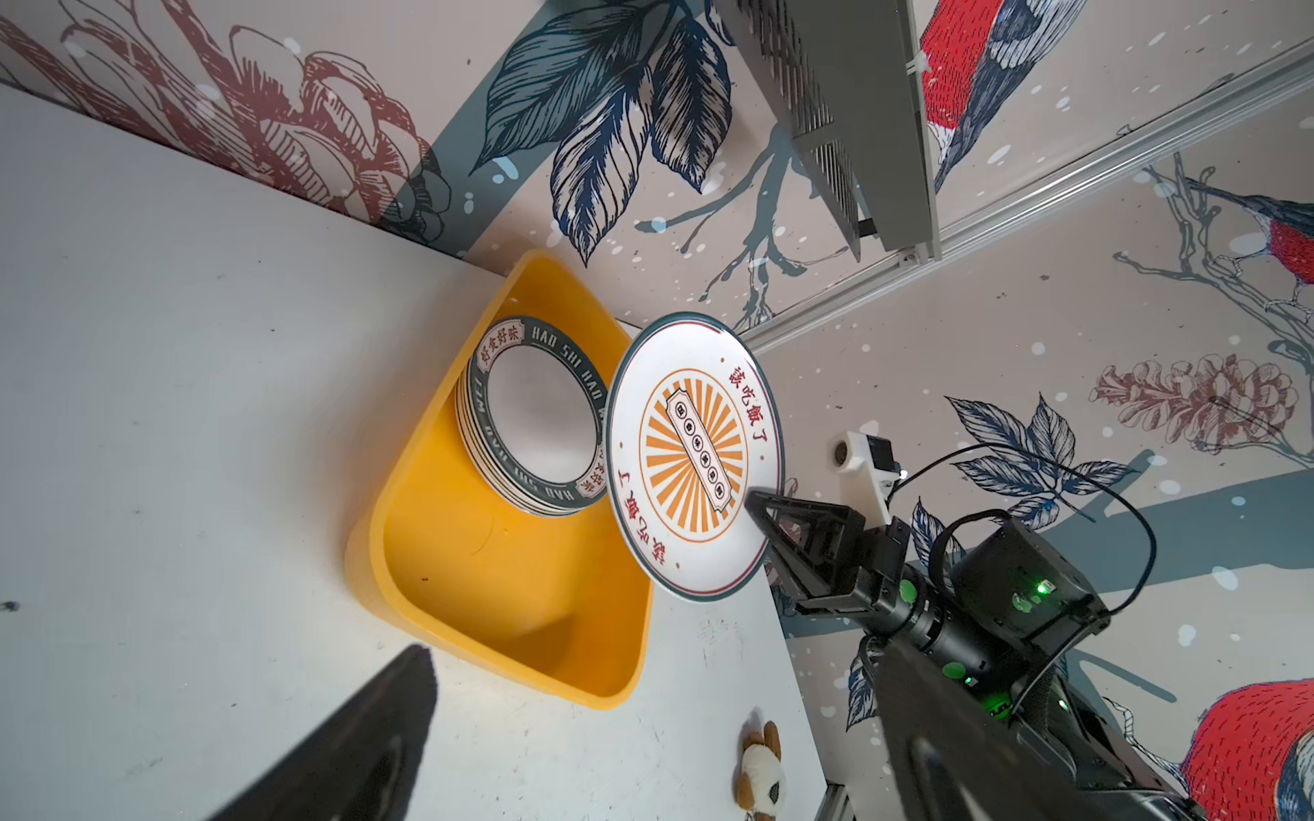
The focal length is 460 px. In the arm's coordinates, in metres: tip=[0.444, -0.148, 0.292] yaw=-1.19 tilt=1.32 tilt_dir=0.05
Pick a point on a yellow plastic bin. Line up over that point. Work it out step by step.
Yellow plastic bin: at (498, 582)
Spot straight below the gripper: (204, 753)
Gap right in the picture ~ 0.140 m
Gap up in the picture ~ 0.114 m
Picture right, in the arm's axes = (cos(yaw), sin(yaw)) = (cos(-1.19), sin(-1.19)) = (0.372, -0.928)
Picture up, in the arm's axes = (-sin(yaw), cos(yaw)) = (0.928, 0.372)
Move = gap right * picture right + gap up * picture up = 0.140 * (0.372, -0.928) + 0.114 * (0.928, 0.372) = (0.158, -0.088) m
Goal = tip + move = (0.444, -0.148) + (0.158, -0.088) = (0.602, -0.236) m
Length of the move = sqrt(0.158**2 + (-0.088)**2) = 0.181 m
Lined up already (within 0.02 m)? 0.181 >= 0.02, so no
